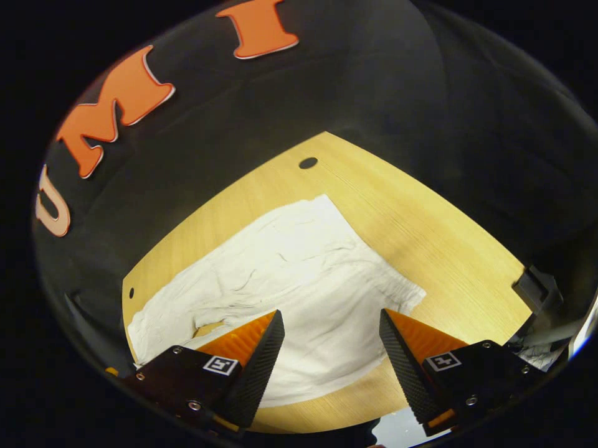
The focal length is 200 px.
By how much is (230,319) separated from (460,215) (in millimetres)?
478

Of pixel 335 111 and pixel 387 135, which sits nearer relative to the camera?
pixel 335 111

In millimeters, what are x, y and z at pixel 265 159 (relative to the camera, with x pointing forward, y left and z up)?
(592, 111, 228)

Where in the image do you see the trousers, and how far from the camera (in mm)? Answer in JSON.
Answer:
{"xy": [293, 267], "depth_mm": 342}

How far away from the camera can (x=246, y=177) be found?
24.77 inches

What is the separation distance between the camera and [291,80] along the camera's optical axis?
1.249 feet

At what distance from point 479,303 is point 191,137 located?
70.5 centimetres

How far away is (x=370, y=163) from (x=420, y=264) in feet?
1.040

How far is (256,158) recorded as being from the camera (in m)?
0.574

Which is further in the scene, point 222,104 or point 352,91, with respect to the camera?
point 352,91

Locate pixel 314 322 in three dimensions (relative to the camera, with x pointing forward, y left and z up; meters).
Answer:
(0.265, -0.020, -0.168)

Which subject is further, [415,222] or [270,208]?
[270,208]

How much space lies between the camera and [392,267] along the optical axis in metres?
0.278

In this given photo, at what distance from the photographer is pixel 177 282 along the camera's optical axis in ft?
1.432

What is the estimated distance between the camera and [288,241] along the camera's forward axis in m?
0.384

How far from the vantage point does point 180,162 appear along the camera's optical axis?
1.489 ft

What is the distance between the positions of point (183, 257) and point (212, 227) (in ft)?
0.435

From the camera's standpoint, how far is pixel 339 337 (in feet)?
0.775
